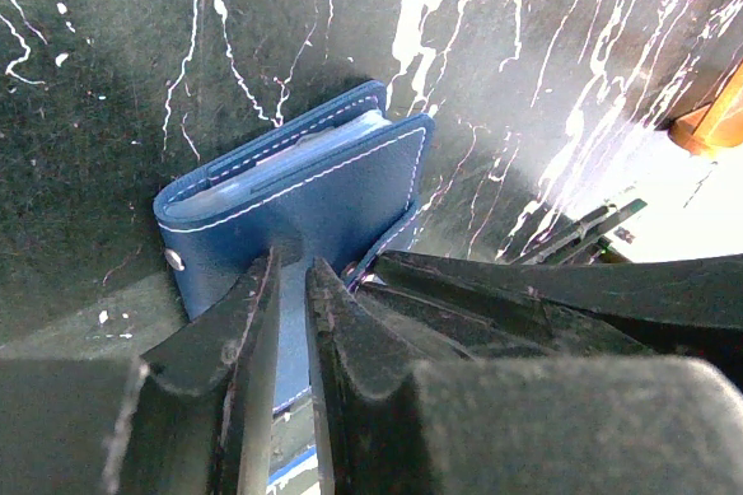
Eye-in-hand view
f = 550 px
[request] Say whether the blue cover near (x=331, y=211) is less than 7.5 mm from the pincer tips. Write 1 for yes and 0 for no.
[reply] 0
